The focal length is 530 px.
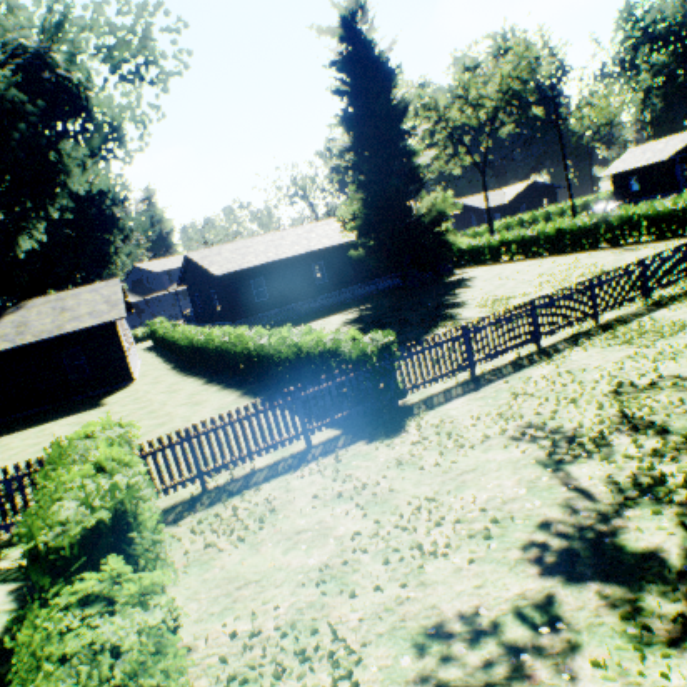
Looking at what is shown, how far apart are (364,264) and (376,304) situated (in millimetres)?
5201

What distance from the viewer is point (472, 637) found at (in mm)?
5473

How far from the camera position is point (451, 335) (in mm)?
14114

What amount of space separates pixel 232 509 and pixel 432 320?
1621cm

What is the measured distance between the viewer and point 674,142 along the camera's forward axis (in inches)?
2414

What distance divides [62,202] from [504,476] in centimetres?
2328

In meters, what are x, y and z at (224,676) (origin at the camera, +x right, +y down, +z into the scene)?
(-1.31, 3.59, 5.61)

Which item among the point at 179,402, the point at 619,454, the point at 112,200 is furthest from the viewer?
the point at 112,200

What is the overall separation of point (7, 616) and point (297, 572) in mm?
4221

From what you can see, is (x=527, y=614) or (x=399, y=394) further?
(x=399, y=394)

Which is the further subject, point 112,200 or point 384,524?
point 112,200

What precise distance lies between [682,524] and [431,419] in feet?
19.0

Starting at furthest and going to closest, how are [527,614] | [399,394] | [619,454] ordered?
[399,394], [619,454], [527,614]

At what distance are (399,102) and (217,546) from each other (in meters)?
35.6

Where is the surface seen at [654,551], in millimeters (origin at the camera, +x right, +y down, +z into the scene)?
(3410, 2305, 6215)

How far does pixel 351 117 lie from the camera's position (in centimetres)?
3603

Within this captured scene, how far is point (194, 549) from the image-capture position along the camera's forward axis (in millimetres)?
8489

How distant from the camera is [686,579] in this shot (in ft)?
18.7

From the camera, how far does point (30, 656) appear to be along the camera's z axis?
4.06 meters

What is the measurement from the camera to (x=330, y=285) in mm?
40757

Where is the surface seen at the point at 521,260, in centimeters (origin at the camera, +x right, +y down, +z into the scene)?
(1250, -592, 3965)

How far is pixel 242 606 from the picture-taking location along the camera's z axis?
675 cm

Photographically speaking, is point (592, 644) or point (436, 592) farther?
point (436, 592)
